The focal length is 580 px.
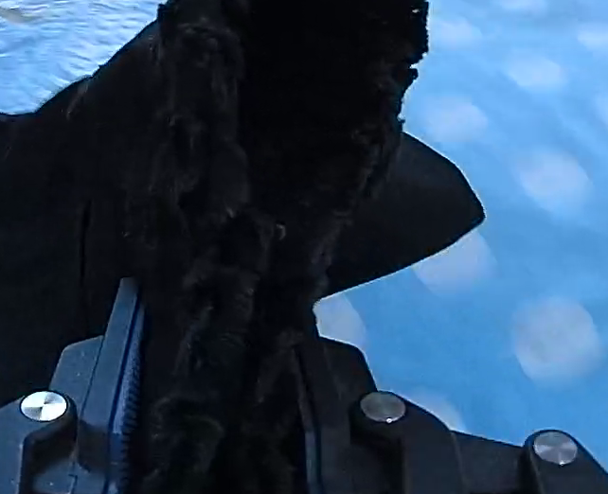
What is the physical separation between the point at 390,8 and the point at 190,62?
4.2 cm

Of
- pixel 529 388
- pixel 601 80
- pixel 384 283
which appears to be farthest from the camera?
pixel 601 80

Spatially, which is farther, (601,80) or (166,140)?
(601,80)

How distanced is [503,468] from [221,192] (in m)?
0.06

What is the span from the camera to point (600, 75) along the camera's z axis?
0.872ft

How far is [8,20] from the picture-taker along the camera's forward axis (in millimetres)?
473

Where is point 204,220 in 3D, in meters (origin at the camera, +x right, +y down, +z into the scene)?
(-0.016, -0.004, 0.094)

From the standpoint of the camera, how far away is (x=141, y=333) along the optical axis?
95mm

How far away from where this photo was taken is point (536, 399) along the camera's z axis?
187mm

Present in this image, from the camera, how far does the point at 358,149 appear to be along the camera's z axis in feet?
0.35

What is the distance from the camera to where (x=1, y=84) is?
1.317 ft

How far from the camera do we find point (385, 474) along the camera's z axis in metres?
0.07

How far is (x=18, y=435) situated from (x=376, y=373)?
0.509ft

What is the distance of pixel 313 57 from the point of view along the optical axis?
4.12 inches

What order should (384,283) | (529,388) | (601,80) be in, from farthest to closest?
(601,80), (384,283), (529,388)

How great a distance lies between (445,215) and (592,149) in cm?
7.9

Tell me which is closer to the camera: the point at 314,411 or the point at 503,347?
the point at 314,411

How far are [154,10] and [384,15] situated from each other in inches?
14.33

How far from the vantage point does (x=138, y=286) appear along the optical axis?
102mm

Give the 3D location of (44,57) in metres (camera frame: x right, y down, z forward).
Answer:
(-0.204, -0.148, 0.410)

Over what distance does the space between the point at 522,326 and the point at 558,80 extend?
139mm

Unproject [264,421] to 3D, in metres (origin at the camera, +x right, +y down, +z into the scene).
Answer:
(-0.005, 0.027, 0.087)

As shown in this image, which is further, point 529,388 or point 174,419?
point 529,388
